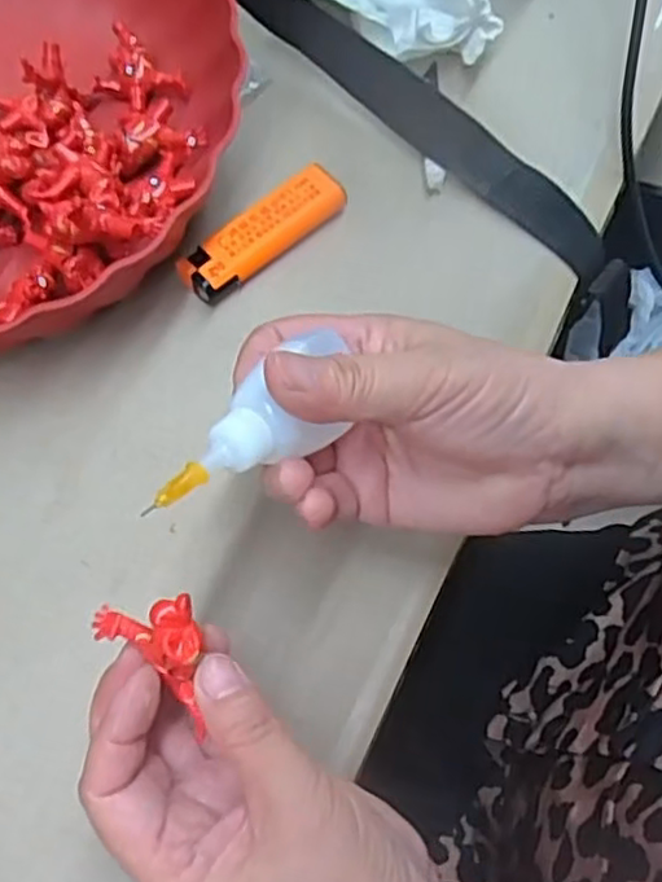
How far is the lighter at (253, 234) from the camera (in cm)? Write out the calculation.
Edges: (190, 287), (336, 180)
Real size ~ 8.0 cm
Apparent size = sqrt((336 - 190)**2 + (287 - 180)**2) = 181 px
Focal length ~ 800 px
Distance = focal length * real size / apparent size = 800 * 8.0 / 181 = 35.4 cm
